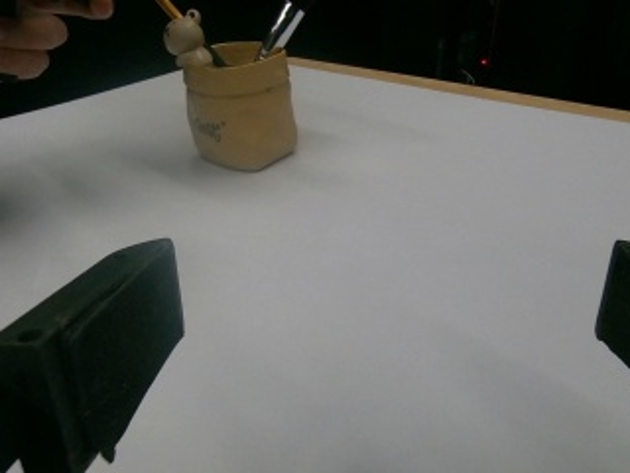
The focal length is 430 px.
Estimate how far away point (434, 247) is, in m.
0.23
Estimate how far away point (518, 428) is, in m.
0.15
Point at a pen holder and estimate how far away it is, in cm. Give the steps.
Location: (241, 119)
Endpoints: (187, 114), (290, 100)
Size in pixels = √((290 - 187)² + (114 - 100)²) = 104 px
True size ≈ 7.8 cm
Distance from the camera = focal length × true size / size in pixels = 430 × 7.8 / 104 = 32.2 cm
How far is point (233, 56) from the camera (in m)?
0.33
